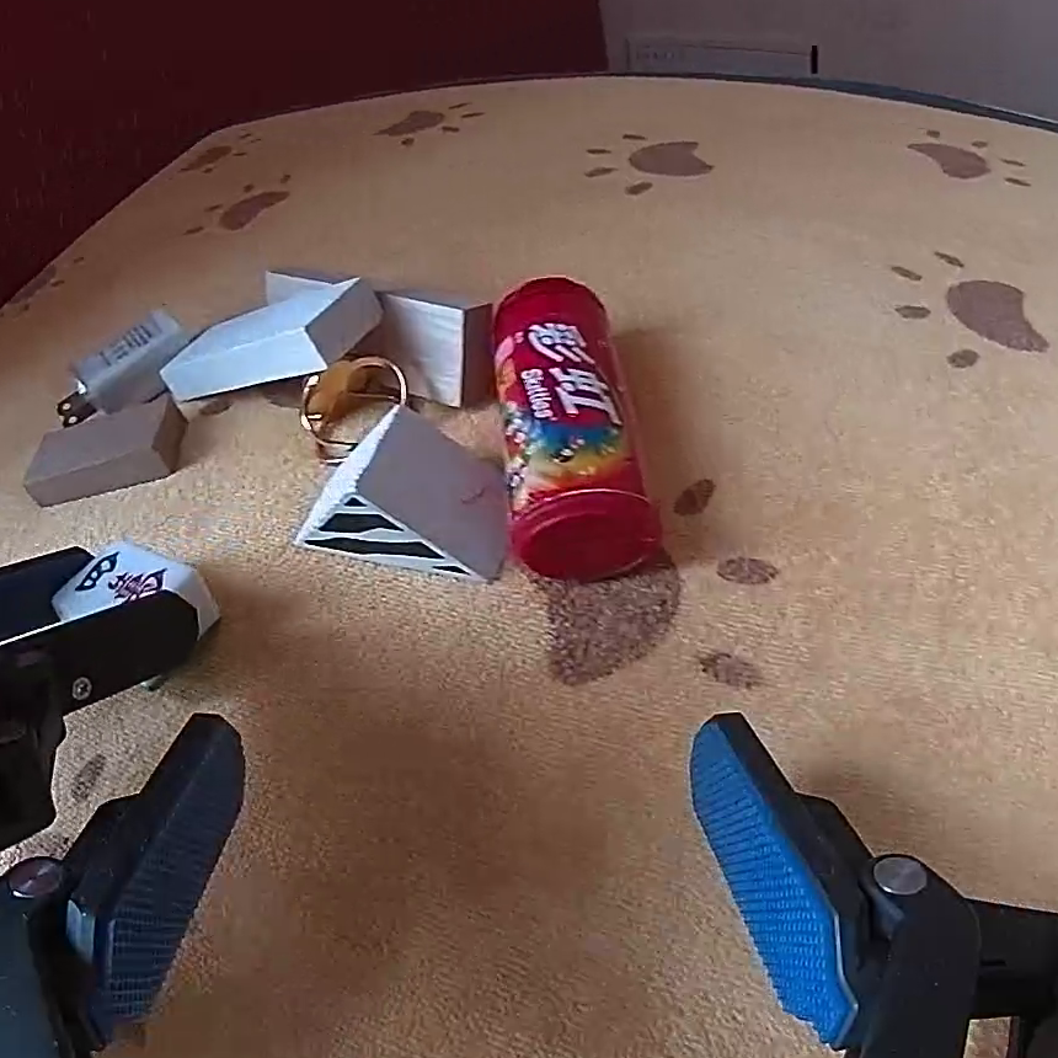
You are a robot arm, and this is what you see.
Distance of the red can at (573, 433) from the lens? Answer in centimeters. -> Looks like 17.0 cm.
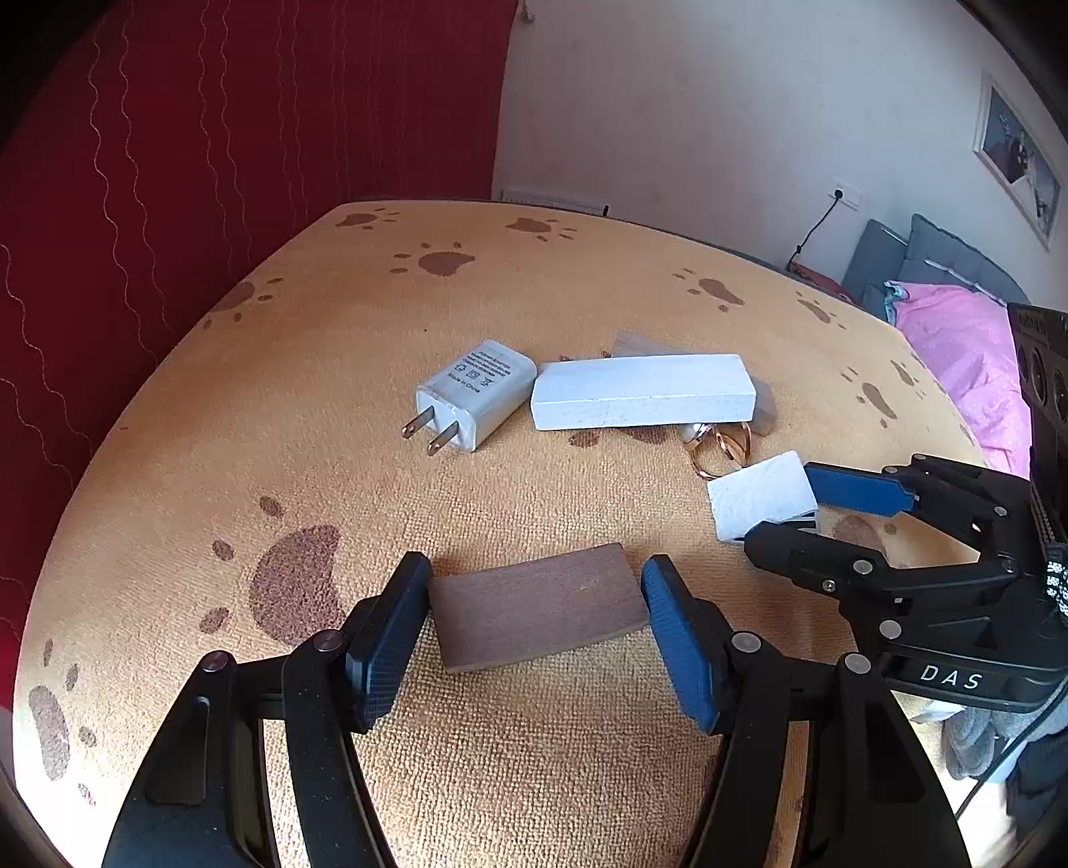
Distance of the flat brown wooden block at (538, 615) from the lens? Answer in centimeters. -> Looks like 10.7 cm.
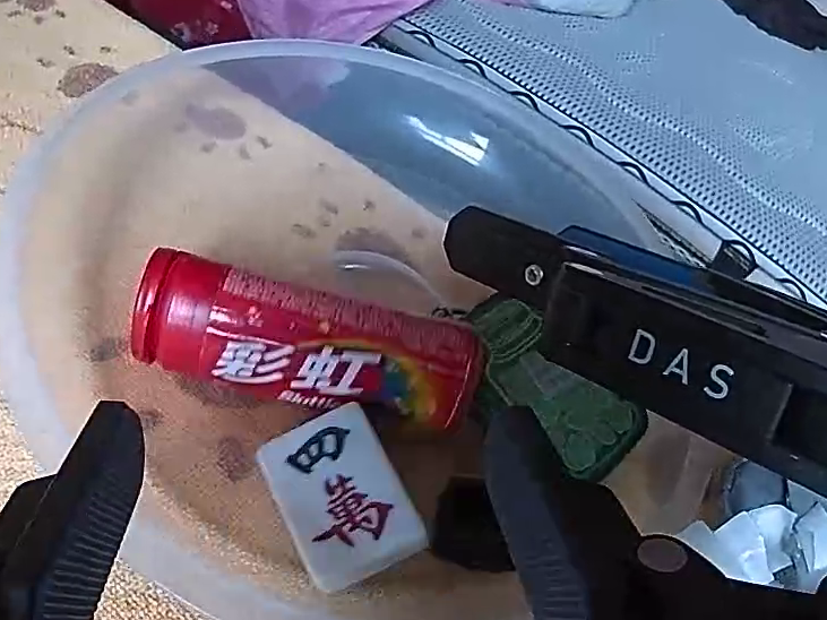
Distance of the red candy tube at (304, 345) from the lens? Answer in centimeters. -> Looks like 17.5 cm.
